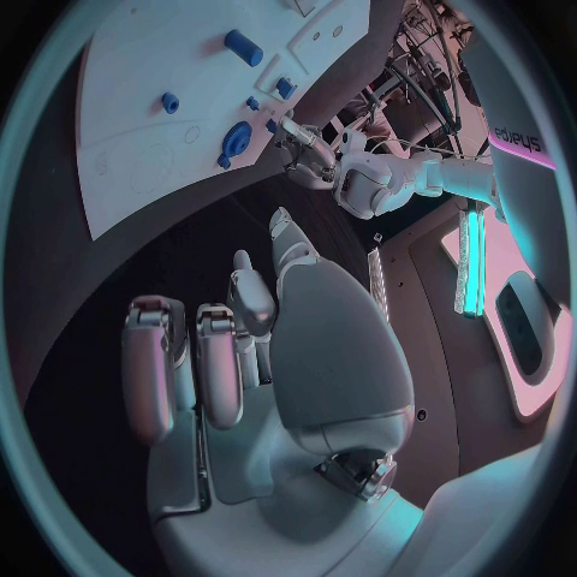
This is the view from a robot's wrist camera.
Of the two, pixel (154,213) and pixel (328,245), the farther is pixel (328,245).
Looking at pixel (190,152) and pixel (154,214), the camera sits closer to pixel (190,152).
Between pixel (185,174) and pixel (337,253), the more distant from the lens is pixel (337,253).
The actual distance between pixel (154,213) and pixel (337,253) is close to 169.7 cm.
The camera is separated from pixel (350,112) by 115.4 cm.
The 3D distance between pixel (185,174) and pixel (154,214) comes to 8.0 cm.
As the crow flies, pixel (350,112) to pixel (190,152) is 174.9 cm.
